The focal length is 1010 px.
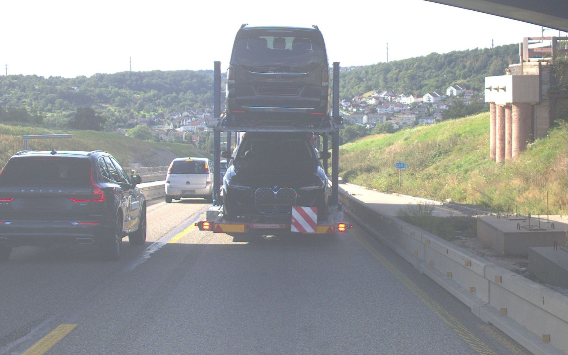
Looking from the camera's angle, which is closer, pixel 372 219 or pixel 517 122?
pixel 372 219

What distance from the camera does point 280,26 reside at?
17.4 metres

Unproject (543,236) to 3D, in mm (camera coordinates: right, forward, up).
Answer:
(5543, 21484, -1312)

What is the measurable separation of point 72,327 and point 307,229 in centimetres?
789

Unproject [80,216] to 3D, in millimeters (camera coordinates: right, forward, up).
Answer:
(-2695, 13572, -566)

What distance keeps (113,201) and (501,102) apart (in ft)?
127

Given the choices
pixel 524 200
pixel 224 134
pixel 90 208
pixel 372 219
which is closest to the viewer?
pixel 90 208

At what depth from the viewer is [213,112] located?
682 inches

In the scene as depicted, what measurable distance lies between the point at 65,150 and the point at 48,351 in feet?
23.4

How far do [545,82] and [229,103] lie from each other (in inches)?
1090

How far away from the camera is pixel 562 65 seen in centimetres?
4477

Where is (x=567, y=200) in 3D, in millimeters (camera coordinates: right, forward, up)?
(7773, 27635, -715)

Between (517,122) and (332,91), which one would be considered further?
(517,122)

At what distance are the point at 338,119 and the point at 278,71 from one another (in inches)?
62.0

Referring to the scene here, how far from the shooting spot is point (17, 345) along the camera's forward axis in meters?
8.23

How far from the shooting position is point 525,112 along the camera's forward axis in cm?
4538

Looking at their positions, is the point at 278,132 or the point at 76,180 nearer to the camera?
the point at 76,180

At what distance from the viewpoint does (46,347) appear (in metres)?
8.08

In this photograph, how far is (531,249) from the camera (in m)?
21.5

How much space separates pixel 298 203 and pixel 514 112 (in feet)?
110

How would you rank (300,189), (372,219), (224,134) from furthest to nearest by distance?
(372,219) → (224,134) → (300,189)

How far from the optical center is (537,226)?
2221 cm

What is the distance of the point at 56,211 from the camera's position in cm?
1355
